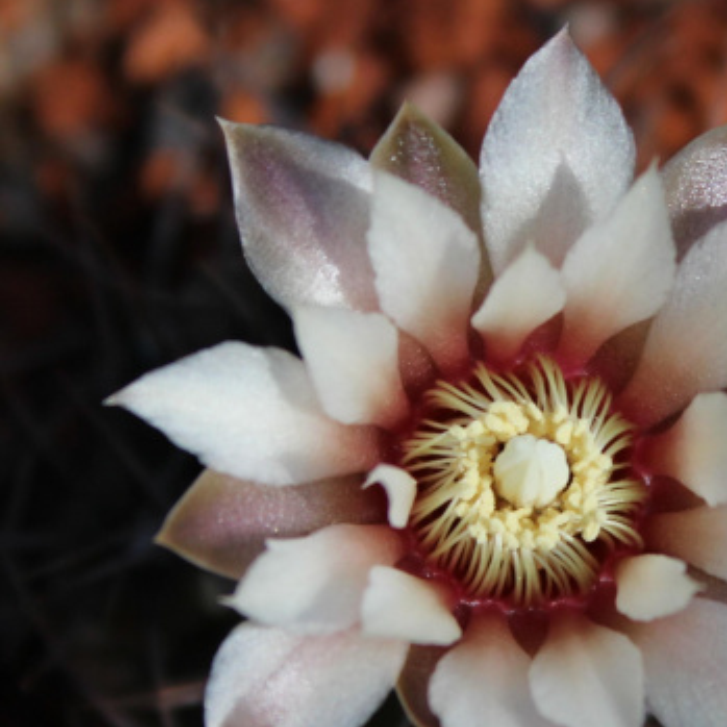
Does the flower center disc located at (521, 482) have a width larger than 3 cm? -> no
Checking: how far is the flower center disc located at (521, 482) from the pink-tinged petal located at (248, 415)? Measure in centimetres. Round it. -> Straight line: 2 cm.
